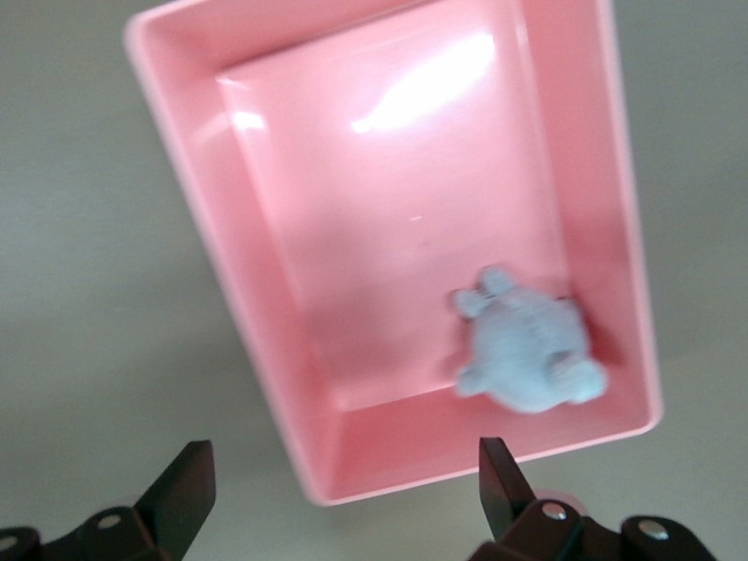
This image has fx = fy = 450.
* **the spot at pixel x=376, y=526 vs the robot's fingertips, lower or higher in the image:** lower
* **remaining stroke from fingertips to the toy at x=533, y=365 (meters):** 0.145
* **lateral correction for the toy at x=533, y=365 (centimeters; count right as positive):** 12.0
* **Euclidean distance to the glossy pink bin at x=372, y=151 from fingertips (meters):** 0.238
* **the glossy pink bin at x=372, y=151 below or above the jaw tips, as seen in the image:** above
